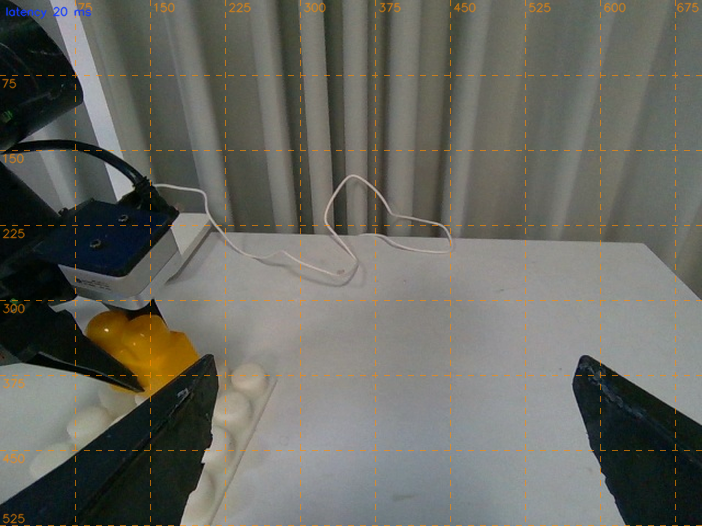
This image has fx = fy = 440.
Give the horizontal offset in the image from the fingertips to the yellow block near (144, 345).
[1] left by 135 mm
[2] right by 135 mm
[1] left by 135 mm
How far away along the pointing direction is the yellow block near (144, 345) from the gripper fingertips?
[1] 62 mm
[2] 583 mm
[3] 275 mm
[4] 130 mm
[4] 130 mm
